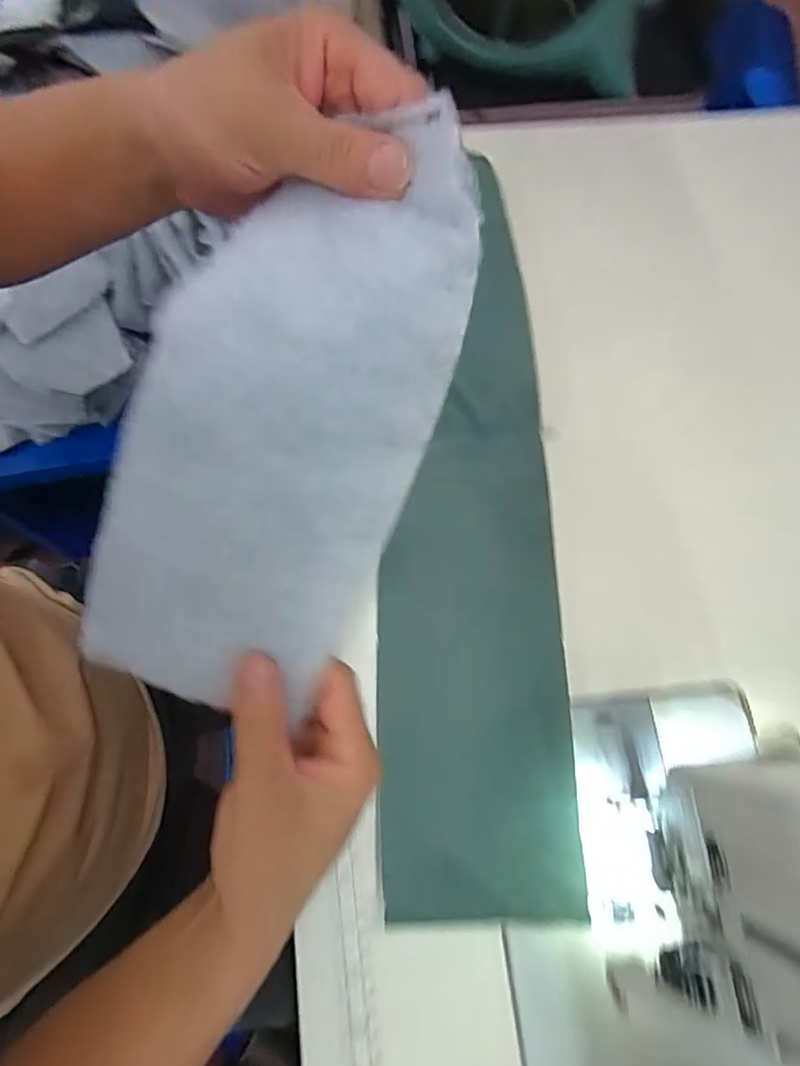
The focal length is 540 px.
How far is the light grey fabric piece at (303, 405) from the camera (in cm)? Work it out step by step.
Opposite edges: (435, 93), (214, 706)
Real span ≈ 27.3 cm
Span in the image = sqrt((435 - 214)^2 + (706 - 93)^2) = 652 px
Distance = focal length * real span / span in the image = 540 * 27.3 / 652 = 22.6 cm
